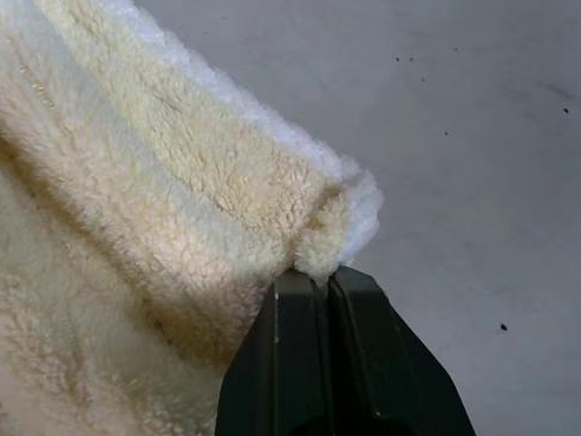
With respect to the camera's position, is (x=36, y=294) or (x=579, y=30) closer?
(x=36, y=294)

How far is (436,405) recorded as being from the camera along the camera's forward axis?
0.061m

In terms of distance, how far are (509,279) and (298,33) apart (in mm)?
93

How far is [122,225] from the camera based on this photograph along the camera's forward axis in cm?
8.8

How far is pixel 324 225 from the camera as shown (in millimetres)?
95

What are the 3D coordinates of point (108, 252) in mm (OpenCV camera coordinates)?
(-35, 7, 87)

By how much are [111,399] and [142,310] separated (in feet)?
0.059

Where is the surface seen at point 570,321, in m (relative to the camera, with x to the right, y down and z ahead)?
(0.085, 0.032, 0.143)

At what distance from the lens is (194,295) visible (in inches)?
3.47

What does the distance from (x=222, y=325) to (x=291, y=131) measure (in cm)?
4.5

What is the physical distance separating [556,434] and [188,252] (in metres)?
0.119

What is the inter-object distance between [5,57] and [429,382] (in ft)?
0.309

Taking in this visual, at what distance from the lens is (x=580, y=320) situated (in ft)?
0.472

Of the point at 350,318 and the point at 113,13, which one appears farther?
the point at 113,13

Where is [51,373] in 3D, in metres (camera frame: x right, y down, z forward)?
(-0.040, 0.026, 0.074)

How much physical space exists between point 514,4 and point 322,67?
81 mm

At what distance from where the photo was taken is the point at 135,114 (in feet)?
0.319

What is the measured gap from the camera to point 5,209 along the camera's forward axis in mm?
81

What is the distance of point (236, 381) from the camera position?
66 mm

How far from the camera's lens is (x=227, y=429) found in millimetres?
60

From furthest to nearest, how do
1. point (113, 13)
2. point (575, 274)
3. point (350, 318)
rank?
point (575, 274)
point (113, 13)
point (350, 318)

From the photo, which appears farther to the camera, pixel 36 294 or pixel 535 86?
pixel 535 86

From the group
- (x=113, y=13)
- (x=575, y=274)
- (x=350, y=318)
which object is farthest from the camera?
(x=575, y=274)
